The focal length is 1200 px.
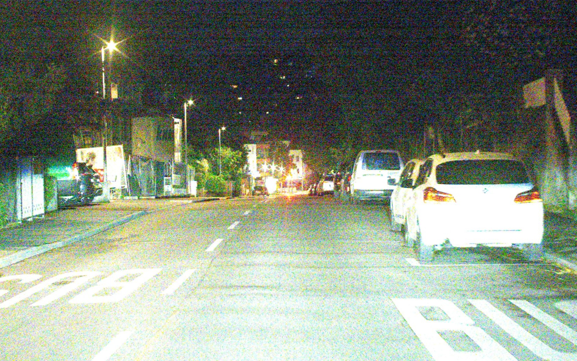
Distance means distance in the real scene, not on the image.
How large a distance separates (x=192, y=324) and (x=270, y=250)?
8.23 metres

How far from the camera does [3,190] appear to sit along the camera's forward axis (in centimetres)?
2487

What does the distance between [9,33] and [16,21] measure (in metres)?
0.33

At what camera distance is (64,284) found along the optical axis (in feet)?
48.3

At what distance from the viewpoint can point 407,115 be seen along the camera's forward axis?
57315 mm

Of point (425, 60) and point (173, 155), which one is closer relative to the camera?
point (425, 60)

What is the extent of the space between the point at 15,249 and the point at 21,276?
329 centimetres

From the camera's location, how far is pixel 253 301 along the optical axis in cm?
1215

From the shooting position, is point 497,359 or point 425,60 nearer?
point 497,359

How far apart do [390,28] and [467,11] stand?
767 centimetres

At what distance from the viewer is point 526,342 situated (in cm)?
953

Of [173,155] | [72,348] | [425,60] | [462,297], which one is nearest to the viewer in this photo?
[72,348]

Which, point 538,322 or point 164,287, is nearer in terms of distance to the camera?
point 538,322

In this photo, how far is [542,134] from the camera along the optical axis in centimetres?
2974

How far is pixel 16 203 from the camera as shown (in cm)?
2623

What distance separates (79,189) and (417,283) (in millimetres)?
24925

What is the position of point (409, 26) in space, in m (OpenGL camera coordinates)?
(4.64, 5.85, -45.80)

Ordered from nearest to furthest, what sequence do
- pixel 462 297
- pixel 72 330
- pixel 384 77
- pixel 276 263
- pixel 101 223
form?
pixel 72 330 → pixel 462 297 → pixel 276 263 → pixel 101 223 → pixel 384 77

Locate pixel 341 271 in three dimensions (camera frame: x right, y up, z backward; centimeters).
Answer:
(69, -116, -1537)

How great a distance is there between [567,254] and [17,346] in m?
9.31

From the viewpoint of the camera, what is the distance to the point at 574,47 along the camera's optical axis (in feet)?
103

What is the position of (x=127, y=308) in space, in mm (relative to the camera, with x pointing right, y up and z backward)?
(-1623, -1277, -12041)

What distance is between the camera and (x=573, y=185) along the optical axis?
1012 inches
